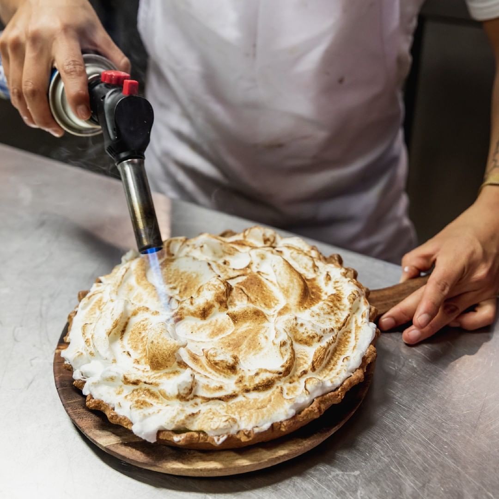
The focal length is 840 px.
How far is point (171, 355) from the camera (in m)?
0.617
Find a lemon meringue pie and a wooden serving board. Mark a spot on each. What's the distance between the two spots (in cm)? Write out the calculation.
Lemon meringue pie: pixel (221, 339), depth ≈ 64.8 cm
Wooden serving board: pixel (228, 457), depth ≈ 60.7 cm
Gap across the image ≈ 8.1 cm
Depth gap = 64.8 - 60.7 = 4.1 cm
Total distance = sqrt(gap across the image^2 + depth gap^2) = sqrt(8.1^2 + 4.1^2) = 9.1 cm
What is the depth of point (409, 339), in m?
0.722
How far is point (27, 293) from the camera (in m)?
0.802
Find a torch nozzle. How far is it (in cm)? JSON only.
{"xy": [140, 205], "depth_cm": 67.3}
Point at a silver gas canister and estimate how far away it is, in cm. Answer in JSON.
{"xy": [63, 105], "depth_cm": 76.7}
